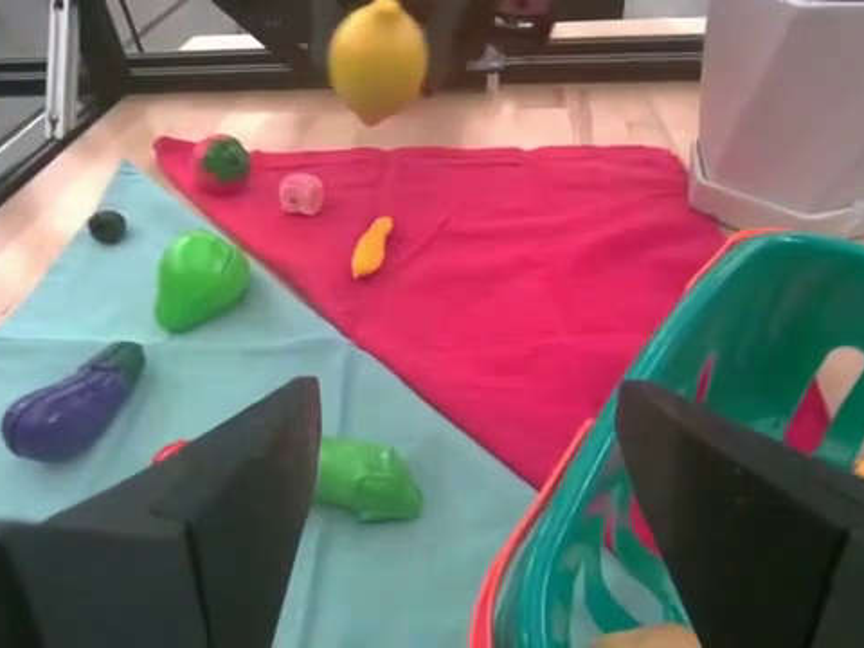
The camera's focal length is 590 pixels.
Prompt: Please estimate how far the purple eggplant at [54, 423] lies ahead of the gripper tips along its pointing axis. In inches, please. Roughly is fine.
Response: 5

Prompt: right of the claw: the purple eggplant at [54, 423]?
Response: nope

